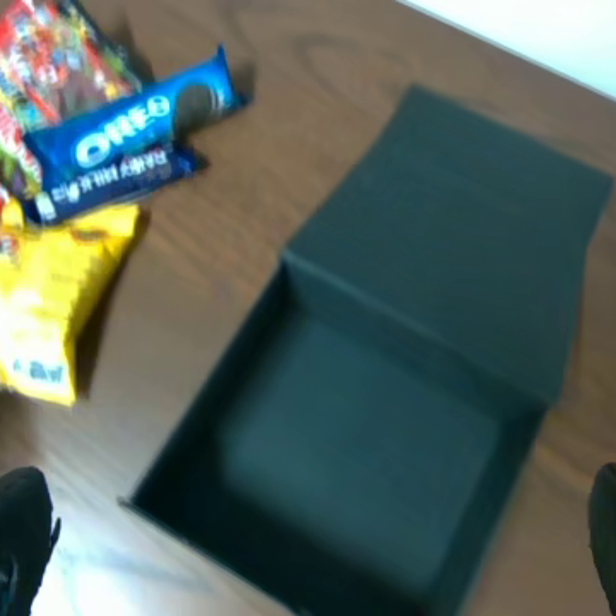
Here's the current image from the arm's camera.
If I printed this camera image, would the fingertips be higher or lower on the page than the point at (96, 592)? higher
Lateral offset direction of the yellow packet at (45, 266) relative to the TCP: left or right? left
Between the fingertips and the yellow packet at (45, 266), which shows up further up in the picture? the yellow packet at (45, 266)
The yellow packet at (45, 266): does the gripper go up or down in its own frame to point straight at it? down
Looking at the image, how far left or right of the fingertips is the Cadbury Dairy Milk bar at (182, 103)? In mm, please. left by 108 mm
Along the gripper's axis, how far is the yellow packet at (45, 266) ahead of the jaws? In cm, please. 31 cm
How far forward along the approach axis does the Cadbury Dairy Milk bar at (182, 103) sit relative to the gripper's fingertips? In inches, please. 16 in
